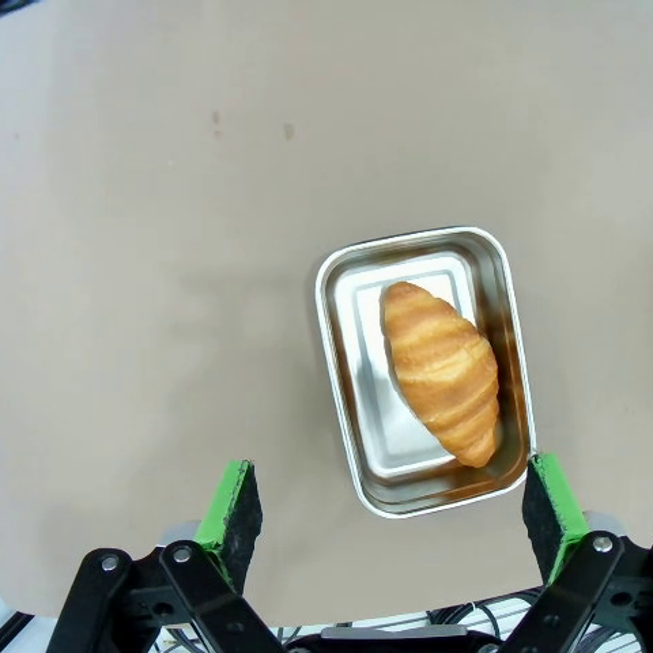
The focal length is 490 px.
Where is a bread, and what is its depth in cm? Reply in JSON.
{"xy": [444, 361], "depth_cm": 32.0}
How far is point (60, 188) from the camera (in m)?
0.334
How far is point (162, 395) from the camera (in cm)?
35.5
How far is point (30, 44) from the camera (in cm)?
31.7
